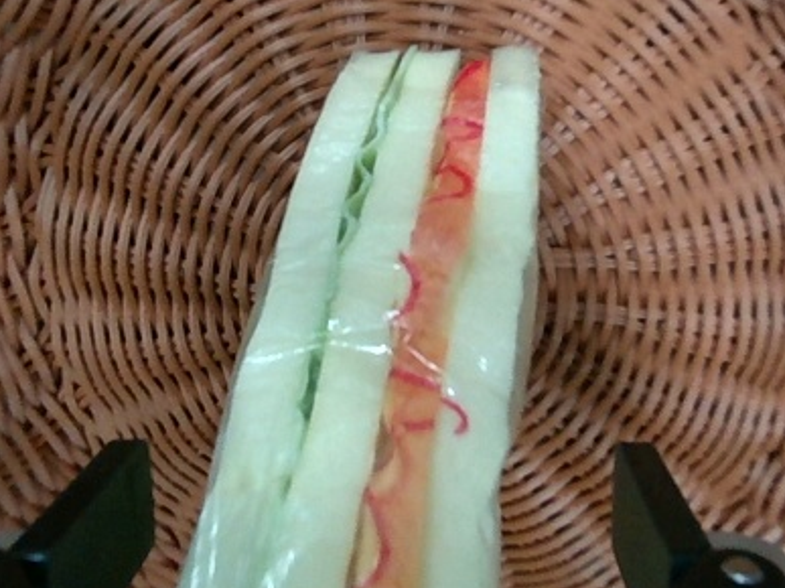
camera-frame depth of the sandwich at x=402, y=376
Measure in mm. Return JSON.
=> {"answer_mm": 137}
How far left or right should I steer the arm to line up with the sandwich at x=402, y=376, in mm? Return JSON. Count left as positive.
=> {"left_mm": -4}
